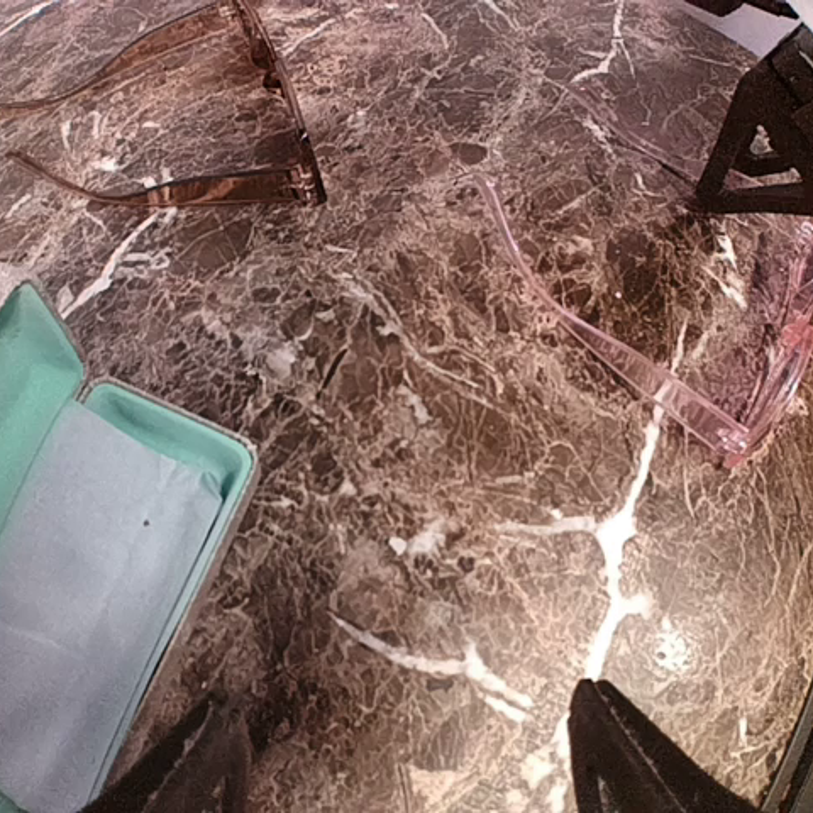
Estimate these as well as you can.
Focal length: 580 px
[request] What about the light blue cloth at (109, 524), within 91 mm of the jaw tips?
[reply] No
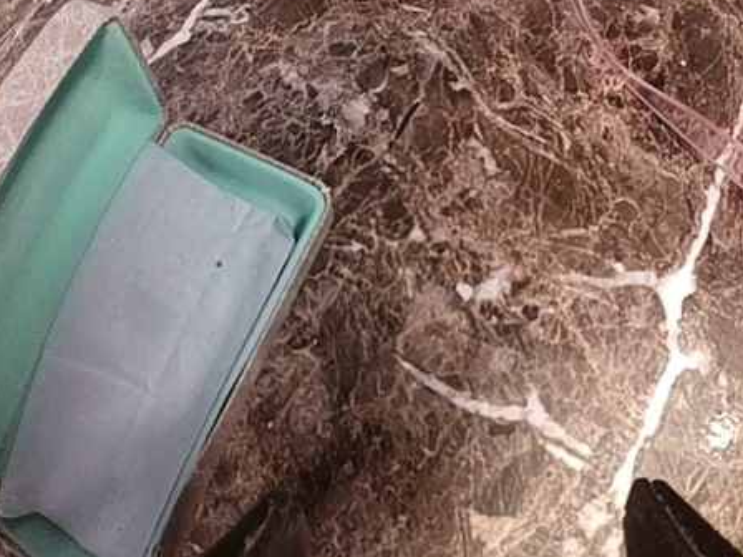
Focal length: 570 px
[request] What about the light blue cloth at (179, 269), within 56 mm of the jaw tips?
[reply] No
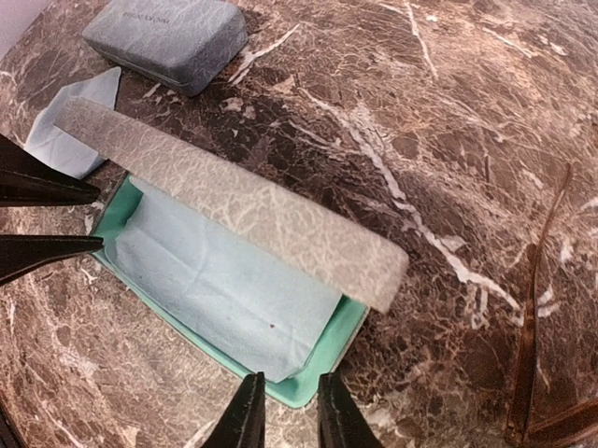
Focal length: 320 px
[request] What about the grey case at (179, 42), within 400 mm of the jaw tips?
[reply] Yes
